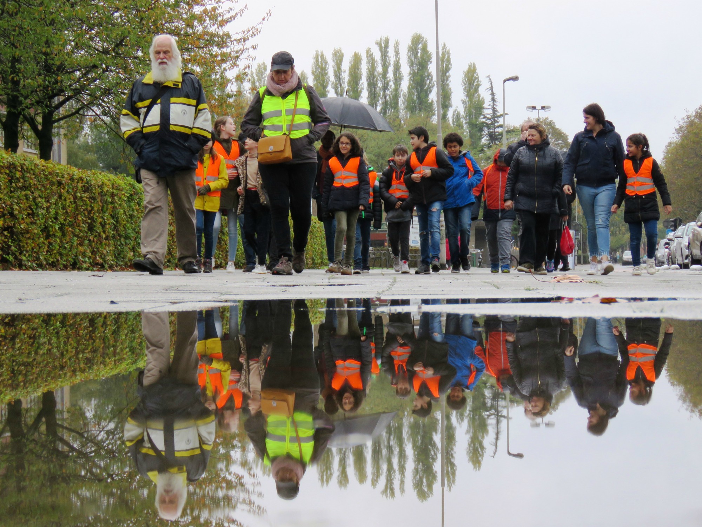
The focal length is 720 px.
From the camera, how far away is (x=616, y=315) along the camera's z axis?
3121 mm

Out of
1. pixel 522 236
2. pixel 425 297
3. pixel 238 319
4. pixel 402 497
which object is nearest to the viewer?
pixel 402 497

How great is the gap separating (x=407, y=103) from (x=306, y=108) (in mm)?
63560

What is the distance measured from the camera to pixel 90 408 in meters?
1.48

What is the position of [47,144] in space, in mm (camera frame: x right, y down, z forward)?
(-7923, -3097, 18766)

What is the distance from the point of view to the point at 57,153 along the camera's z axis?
33.8 metres

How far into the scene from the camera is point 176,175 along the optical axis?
7191 mm

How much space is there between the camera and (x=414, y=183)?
10.2 metres

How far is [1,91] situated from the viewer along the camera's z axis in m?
15.5

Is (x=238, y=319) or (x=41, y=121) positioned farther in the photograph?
(x=41, y=121)

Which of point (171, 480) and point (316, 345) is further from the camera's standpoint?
point (316, 345)

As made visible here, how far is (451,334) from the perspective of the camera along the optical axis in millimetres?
2586

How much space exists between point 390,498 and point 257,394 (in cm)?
72

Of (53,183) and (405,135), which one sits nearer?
(53,183)

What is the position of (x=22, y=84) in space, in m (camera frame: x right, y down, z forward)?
(-7.12, -3.89, 15.59)

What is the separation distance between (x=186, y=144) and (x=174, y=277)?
129cm

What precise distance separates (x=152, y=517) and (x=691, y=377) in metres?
1.36

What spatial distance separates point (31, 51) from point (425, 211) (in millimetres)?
9759

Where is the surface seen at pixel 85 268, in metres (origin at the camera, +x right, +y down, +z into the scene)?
(-3.85, 0.07, 10.41)

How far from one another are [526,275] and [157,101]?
15.2ft

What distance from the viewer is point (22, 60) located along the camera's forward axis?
15227 mm

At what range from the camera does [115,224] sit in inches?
444

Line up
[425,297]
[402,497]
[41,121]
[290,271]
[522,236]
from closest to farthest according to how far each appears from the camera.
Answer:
[402,497], [425,297], [290,271], [522,236], [41,121]
